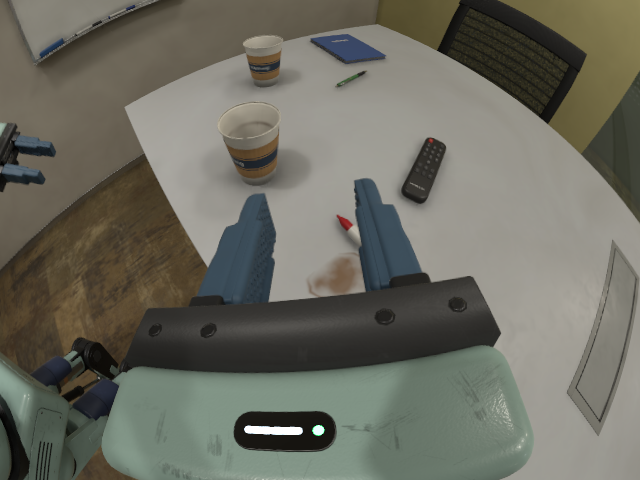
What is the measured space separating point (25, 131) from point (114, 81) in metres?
0.553

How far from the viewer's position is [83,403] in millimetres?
356

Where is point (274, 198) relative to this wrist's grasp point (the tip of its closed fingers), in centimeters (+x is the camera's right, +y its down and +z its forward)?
(-6.6, -4.6, 27.3)

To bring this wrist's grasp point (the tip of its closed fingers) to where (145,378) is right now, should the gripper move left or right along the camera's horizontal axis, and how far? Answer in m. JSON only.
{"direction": "left", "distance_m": 0.038}

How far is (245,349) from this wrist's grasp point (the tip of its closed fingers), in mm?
104

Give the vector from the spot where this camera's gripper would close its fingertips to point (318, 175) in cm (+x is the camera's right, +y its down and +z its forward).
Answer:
(0.1, -8.8, 30.0)

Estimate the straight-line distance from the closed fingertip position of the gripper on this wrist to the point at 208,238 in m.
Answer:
0.282

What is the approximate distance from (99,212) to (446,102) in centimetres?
175.2

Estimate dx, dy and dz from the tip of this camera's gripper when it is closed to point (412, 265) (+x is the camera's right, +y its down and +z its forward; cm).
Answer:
(3.3, 2.5, -6.7)

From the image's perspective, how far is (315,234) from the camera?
397mm

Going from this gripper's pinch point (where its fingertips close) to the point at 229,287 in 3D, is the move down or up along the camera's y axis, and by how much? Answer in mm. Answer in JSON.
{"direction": "down", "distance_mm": 34}

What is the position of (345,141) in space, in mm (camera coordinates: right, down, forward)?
(47, -183, 498)

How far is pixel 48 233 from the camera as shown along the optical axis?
1188 mm

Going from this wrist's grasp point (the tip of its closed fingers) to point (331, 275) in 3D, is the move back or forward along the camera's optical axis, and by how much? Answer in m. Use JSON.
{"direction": "forward", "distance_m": 0.214}

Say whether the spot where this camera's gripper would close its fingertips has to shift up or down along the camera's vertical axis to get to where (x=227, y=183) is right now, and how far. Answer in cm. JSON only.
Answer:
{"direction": "up", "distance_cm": 7.5}

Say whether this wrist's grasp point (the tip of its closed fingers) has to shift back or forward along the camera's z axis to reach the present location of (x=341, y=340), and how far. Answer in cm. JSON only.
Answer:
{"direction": "back", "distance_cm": 9.5}

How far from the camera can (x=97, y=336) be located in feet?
3.121

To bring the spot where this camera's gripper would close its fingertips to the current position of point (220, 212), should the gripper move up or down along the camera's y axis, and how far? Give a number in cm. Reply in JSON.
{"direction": "up", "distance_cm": 2.5}

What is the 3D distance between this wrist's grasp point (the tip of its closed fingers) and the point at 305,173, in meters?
0.315

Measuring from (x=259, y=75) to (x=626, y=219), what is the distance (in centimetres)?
110.5
